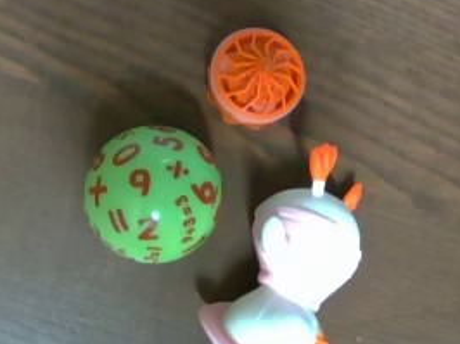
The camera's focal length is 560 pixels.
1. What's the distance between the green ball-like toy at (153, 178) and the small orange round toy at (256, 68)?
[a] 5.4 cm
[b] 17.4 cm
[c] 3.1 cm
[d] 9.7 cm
[d]
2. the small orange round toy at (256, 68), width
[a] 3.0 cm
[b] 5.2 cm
[b]
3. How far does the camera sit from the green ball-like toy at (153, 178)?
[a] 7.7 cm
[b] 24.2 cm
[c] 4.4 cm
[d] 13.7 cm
[b]
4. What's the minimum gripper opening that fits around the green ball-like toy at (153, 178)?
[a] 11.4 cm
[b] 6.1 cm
[b]
